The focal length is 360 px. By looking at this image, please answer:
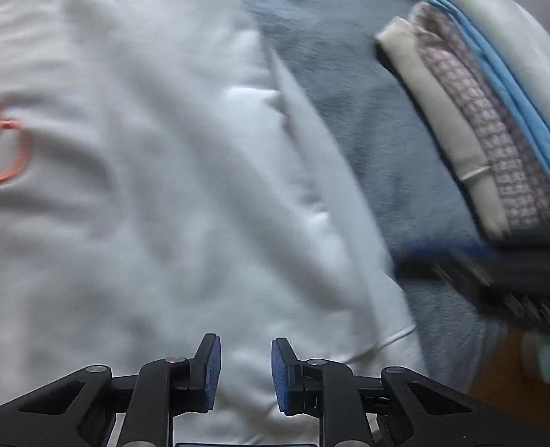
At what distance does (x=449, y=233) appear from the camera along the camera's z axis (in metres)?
0.28

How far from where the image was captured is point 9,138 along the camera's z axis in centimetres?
17.3

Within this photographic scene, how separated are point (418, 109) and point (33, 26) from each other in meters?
0.36

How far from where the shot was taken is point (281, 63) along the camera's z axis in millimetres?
288

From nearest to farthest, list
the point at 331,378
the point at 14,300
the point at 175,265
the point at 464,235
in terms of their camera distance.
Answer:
the point at 331,378
the point at 14,300
the point at 175,265
the point at 464,235

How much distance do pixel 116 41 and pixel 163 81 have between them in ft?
0.19

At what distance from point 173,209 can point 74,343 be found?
0.10 metres

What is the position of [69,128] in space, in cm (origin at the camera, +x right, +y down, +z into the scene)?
(-12.6, -6.3, 19.4)

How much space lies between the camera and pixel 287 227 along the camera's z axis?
22.1 centimetres

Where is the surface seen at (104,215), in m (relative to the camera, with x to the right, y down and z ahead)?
(-0.096, -0.006, 0.189)

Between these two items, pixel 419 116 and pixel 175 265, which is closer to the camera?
pixel 175 265

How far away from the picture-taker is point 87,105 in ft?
0.67

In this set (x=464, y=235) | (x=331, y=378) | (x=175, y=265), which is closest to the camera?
(x=331, y=378)

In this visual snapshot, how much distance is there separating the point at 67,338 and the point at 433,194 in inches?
11.52

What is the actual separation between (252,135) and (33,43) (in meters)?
0.19

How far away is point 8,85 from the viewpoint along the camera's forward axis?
18.3 centimetres

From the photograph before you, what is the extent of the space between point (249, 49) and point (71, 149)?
169 mm

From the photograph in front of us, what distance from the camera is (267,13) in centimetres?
31.4

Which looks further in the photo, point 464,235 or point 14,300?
point 464,235

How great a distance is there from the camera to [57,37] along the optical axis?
0.21 m

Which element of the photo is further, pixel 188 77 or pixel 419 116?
pixel 419 116

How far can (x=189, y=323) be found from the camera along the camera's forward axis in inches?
7.35

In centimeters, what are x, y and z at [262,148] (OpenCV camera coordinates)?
(-0.8, -5.2, 24.5)
